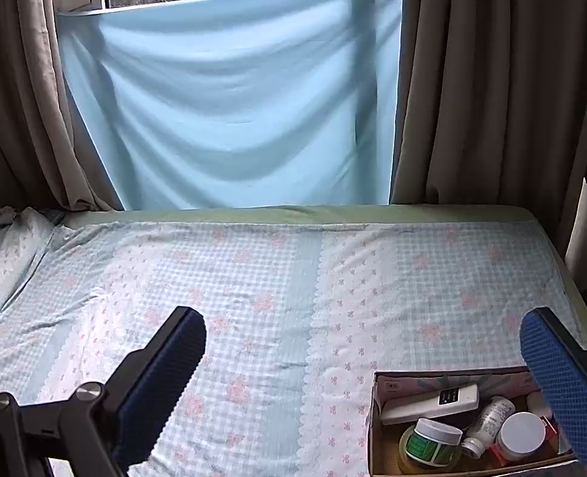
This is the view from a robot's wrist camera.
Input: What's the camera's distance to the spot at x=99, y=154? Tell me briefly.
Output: The spot at x=99, y=154 appears at a camera distance of 52.5 in.
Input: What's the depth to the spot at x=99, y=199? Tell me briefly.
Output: Relative to the camera, the spot at x=99, y=199 sits at a depth of 50.8 in.
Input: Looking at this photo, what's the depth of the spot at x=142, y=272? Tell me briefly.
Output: The distance from the camera to the spot at x=142, y=272 is 37.1 in.
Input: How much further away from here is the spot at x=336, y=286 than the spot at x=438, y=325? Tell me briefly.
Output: With the spot at x=438, y=325 set to zero depth, the spot at x=336, y=286 sits at 5.3 in.
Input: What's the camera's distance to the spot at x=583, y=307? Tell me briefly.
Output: The spot at x=583, y=307 sits 25.1 in from the camera.
